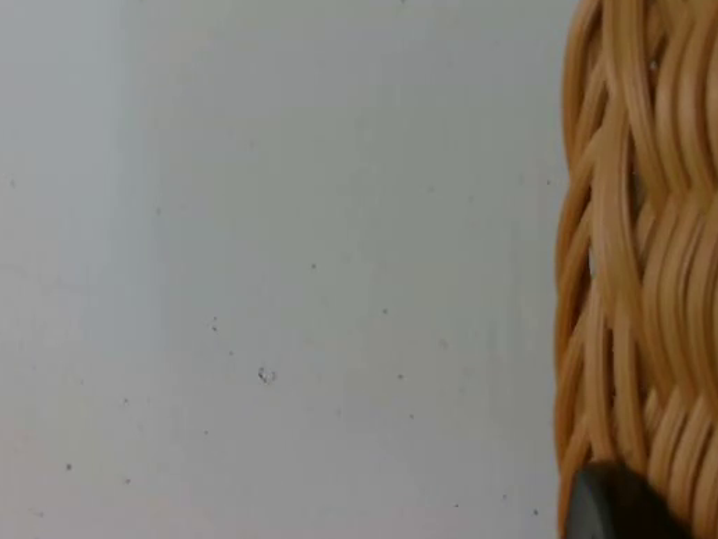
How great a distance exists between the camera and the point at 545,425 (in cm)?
16.8

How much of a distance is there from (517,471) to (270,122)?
3.22 inches

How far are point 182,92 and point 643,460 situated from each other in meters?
0.10

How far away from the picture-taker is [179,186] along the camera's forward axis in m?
0.15

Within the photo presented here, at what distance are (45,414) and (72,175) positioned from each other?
39mm

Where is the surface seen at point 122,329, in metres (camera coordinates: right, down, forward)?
(-0.040, 0.010, 0.144)

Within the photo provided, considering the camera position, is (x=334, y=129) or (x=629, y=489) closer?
(x=629, y=489)

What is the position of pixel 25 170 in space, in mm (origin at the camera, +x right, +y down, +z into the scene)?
(-54, -16, 139)

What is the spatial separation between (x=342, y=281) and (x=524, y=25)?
0.211 feet

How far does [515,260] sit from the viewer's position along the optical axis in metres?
0.17

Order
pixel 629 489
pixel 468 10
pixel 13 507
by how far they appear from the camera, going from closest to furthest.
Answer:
1. pixel 629 489
2. pixel 13 507
3. pixel 468 10

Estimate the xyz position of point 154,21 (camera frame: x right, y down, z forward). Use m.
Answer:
(-0.035, -0.043, 0.149)

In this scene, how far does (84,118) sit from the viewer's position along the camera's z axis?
0.14m

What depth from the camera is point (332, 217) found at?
15.9 cm

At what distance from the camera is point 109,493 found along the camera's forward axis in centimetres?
14.1

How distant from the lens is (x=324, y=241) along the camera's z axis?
0.16 meters

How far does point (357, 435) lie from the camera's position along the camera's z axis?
0.16m

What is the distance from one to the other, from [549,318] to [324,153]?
0.06 m

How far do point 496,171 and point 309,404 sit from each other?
2.29 inches

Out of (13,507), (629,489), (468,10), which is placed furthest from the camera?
(468,10)

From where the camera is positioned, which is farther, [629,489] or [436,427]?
[436,427]

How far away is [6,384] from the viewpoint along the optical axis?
0.447 feet
